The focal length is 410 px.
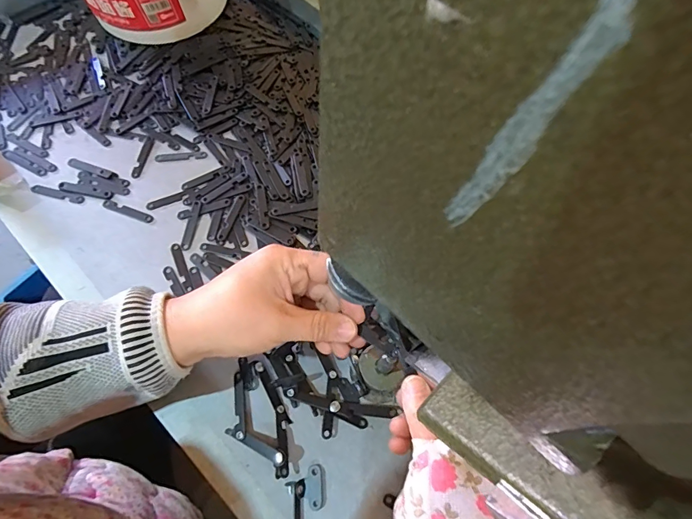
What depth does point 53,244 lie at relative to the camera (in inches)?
14.77

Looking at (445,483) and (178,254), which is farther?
(178,254)

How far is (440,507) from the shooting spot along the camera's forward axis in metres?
0.212

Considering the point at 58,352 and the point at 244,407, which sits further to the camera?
the point at 244,407

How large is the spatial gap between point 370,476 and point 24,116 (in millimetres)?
491

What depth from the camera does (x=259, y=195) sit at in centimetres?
40.5

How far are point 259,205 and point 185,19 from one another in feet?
0.819

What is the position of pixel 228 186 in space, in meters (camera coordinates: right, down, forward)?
(-0.117, -0.073, 0.408)

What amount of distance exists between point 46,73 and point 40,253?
0.228 m

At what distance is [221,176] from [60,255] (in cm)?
16.1

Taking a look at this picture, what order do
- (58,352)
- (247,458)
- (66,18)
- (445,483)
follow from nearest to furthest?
(445,483) < (58,352) < (247,458) < (66,18)

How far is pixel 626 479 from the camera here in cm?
11.6

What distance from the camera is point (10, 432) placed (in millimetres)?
248

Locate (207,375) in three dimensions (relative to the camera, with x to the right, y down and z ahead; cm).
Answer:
(-11.5, 9.6, 33.8)

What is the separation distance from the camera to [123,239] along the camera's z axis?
38.0cm

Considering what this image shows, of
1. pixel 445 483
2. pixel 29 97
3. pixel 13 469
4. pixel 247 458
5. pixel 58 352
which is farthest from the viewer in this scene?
pixel 29 97

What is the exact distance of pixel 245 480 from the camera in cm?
30.8

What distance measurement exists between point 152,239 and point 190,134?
0.127 m

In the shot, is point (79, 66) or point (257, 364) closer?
point (257, 364)

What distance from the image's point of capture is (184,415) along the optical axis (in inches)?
12.68

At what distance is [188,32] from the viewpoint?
0.480 meters

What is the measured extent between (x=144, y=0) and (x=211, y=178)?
0.675 ft

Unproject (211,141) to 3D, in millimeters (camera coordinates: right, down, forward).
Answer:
(-143, -125, 433)
